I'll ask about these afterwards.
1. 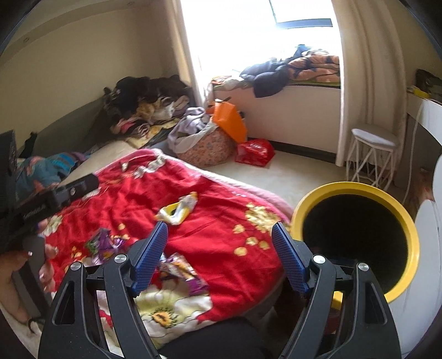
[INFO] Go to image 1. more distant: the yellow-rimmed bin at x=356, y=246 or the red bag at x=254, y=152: the red bag
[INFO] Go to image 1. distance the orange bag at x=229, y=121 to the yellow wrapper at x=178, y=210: 1.28 metres
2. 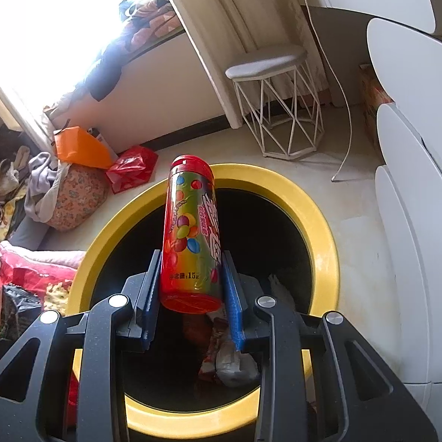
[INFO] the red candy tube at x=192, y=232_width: 0.03 metres
